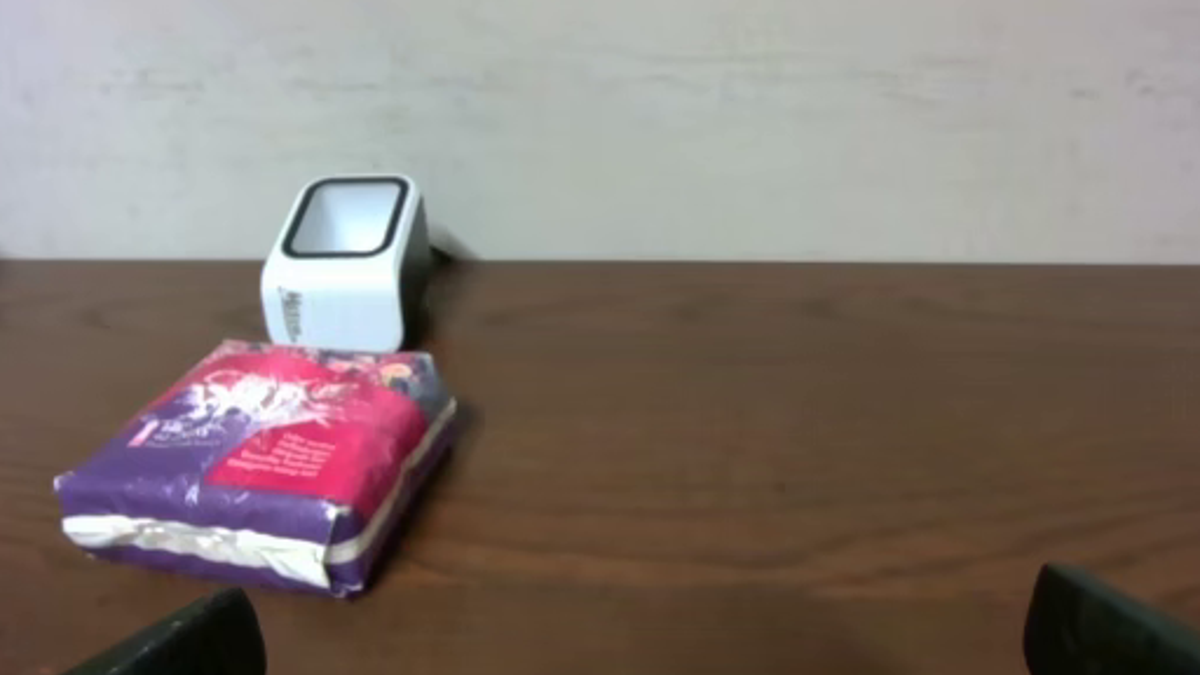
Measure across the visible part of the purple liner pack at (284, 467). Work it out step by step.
Real size ≈ 13.5 cm
Endpoints: (97, 454), (421, 478)
Size in pixels = √((421 - 97)² + (478 - 454)²) = 325 px
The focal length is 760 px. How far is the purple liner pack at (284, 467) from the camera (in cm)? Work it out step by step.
Distance = focal length × real size / size in pixels = 760 × 13.5 / 325 = 31.6 cm
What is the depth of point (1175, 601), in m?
0.304
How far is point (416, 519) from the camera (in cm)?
35.8
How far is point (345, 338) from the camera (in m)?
0.477
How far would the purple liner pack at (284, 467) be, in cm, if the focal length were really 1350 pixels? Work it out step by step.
Distance = focal length × real size / size in pixels = 1350 × 13.5 / 325 = 56.1 cm
